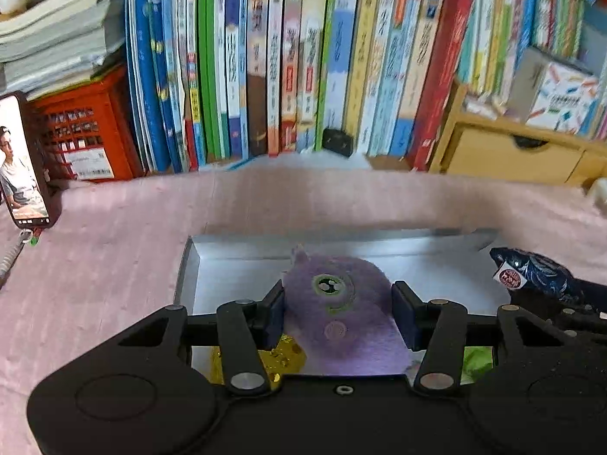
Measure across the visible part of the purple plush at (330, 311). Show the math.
True size ≈ 4.2 cm
Edge pixels: (286, 314), (390, 309)
Apparent size = √((390 − 286)² + (314 − 309)²) = 104 px
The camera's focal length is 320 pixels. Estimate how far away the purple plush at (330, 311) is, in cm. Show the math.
Distance from the camera = focal length × true size / apparent size = 320 × 4.2 / 104 = 12.9 cm
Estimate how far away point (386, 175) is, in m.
0.39
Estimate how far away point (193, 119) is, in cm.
32.0
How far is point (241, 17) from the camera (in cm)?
26.2
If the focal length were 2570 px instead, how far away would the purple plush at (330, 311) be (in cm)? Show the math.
Distance from the camera = focal length × true size / apparent size = 2570 × 4.2 / 104 = 103.8 cm
